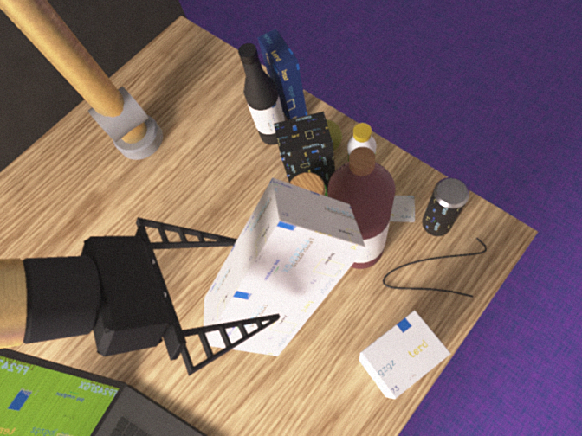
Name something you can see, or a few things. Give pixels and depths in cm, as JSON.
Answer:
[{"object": "can", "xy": [445, 206], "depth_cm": 61.5}, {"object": "box", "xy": [283, 73], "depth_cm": 72.7}, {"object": "bottle", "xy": [365, 201], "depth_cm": 49.9}]

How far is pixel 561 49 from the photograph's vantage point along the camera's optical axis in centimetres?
156.0

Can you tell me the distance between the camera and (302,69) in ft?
5.595

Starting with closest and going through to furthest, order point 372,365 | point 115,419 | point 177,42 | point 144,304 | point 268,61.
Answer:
point 144,304, point 372,365, point 115,419, point 268,61, point 177,42

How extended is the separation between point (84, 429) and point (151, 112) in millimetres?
636

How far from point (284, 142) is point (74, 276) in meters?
0.429

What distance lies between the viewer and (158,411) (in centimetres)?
67.7

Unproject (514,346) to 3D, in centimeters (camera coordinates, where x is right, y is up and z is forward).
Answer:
(66.2, -38.0, 118.6)

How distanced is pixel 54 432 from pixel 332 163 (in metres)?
0.597

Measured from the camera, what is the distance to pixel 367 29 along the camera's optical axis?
1739 millimetres

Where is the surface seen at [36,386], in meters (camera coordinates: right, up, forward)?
(-0.360, -0.239, 0.598)

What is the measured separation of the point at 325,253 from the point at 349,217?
4.9 centimetres

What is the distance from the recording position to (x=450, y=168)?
1436mm

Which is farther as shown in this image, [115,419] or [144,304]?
[115,419]

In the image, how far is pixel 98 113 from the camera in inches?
30.88

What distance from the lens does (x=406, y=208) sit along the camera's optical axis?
2.494 feet

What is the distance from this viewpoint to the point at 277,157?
2.772ft
